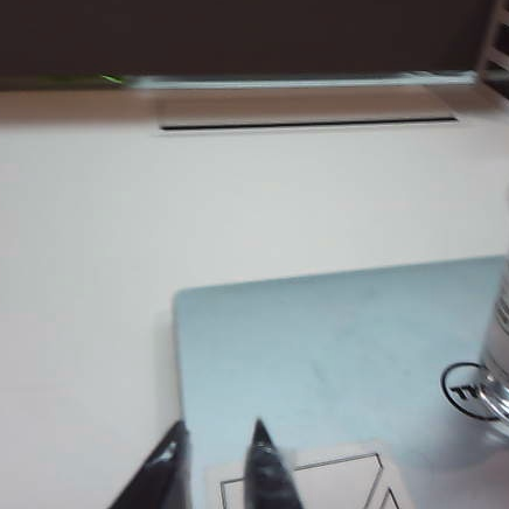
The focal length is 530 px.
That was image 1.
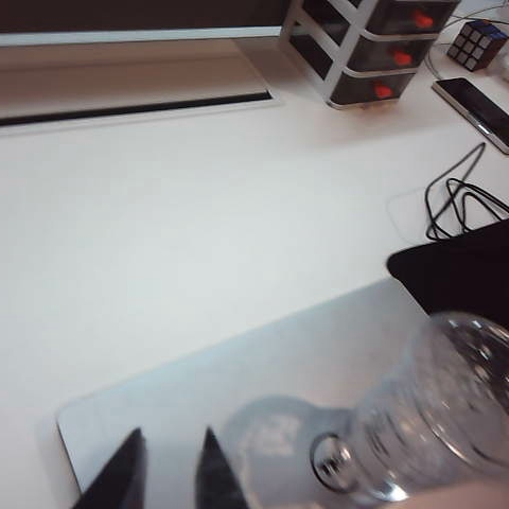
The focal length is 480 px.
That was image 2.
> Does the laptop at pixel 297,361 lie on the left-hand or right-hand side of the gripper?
The laptop at pixel 297,361? right.
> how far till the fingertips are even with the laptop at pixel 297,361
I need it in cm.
22.5 cm in the pointing direction.
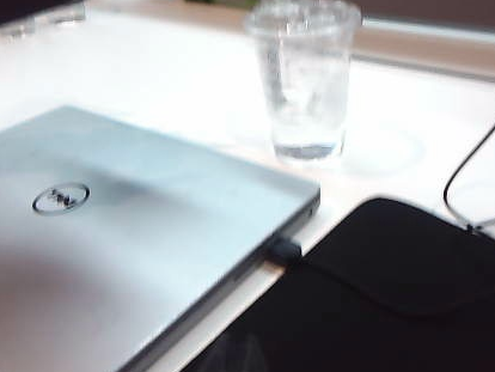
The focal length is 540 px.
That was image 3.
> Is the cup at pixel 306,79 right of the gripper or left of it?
The answer is right.
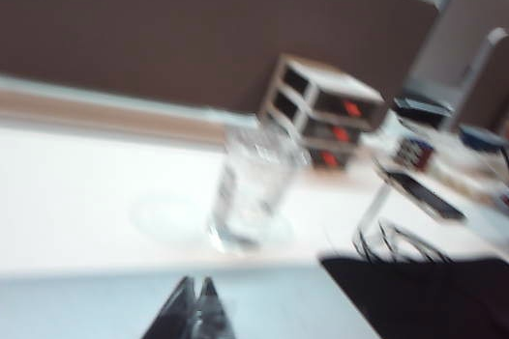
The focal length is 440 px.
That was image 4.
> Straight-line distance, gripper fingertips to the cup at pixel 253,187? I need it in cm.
Around 34.2 cm to the cup at pixel 253,187.
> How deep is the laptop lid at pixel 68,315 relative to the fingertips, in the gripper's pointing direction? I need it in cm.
I'd say 13.4 cm.
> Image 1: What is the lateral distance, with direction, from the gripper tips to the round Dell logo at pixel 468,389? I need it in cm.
11.7 cm right, more or less.
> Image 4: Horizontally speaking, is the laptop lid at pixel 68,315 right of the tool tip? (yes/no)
no
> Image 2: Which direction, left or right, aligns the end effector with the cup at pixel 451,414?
Right.
